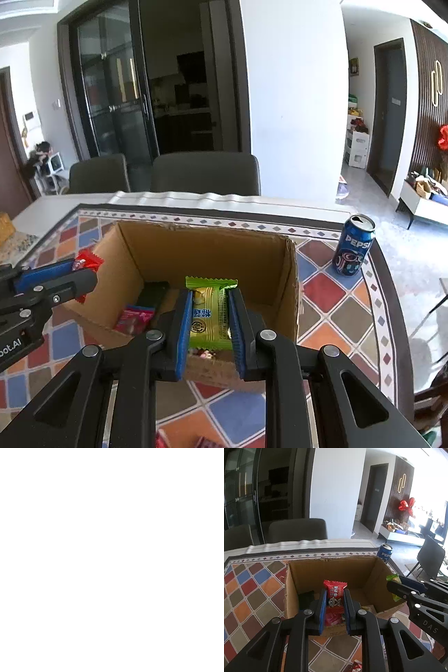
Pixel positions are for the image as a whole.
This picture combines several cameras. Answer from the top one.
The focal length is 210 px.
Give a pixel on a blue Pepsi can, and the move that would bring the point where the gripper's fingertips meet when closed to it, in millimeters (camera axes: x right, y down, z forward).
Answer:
[353, 247], offset (234, -8, 192)

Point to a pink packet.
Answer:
(135, 319)

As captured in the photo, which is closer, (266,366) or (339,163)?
(266,366)

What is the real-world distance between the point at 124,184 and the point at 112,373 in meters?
0.884

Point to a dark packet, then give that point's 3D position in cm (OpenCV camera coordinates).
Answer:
[155, 291], at (-11.2, 11.1, 32.6)

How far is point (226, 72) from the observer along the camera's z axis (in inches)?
45.81

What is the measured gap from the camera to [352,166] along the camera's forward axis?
291.9 centimetres

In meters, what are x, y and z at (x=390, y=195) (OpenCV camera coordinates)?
(2.118, -0.387, 2.075)

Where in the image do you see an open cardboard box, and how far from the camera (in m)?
(207, 248), 0.264 m

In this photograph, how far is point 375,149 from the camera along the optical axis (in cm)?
251.2

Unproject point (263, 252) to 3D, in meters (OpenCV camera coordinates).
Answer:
(0.047, 0.032, 0.248)

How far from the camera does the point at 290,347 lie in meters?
0.068

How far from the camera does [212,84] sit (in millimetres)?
1296

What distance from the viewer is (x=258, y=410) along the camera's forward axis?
18.8 cm

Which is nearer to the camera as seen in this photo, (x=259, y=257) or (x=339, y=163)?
(x=259, y=257)

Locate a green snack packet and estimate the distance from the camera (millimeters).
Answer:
(210, 310), 112 millimeters

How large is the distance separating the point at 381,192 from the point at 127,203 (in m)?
2.932

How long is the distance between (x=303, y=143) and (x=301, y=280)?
3.521 feet

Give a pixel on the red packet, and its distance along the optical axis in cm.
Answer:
(88,262), 13.6 cm

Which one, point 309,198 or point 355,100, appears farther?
point 355,100

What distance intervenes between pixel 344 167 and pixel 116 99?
3.141 metres

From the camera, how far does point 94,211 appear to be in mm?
632

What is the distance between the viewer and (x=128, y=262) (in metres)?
0.301
